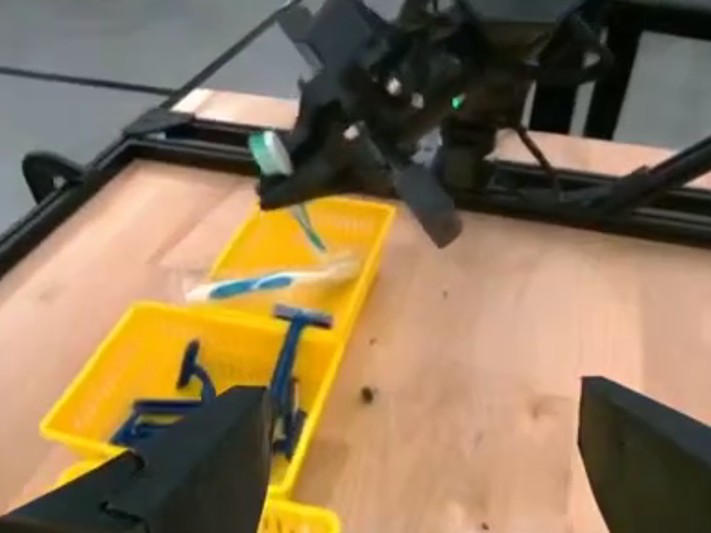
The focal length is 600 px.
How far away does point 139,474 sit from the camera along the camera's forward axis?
6.8cm

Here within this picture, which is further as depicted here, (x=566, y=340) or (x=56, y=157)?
(x=56, y=157)

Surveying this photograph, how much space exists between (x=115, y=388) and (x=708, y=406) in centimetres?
40.3

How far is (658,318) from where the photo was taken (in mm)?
471

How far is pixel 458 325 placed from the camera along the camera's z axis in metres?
0.47

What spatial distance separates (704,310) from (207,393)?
0.39 metres

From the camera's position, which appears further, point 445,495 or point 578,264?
point 578,264

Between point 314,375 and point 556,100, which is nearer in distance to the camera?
point 314,375

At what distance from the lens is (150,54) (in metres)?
3.19

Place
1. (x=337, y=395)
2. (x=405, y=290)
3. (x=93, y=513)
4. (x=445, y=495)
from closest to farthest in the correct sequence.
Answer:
(x=93, y=513), (x=445, y=495), (x=337, y=395), (x=405, y=290)

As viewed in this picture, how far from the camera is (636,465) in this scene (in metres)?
0.08

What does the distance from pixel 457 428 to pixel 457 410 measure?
0.02 meters

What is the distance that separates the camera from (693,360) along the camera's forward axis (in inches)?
17.23

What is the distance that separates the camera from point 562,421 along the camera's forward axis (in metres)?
0.40

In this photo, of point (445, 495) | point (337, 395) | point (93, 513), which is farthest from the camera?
point (337, 395)

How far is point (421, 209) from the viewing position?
0.33m

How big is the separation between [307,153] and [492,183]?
26.8 centimetres

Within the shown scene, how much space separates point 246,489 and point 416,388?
0.35m

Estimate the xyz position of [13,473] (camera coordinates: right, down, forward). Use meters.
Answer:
(-0.221, 0.134, 0.384)

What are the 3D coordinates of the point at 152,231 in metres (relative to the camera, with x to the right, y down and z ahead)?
(-0.194, -0.033, 0.578)

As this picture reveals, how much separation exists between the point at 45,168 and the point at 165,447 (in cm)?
63.1

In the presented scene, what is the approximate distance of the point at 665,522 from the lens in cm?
7.7

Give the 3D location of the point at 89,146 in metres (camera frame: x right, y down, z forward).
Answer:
(-1.081, -0.487, 2.474)
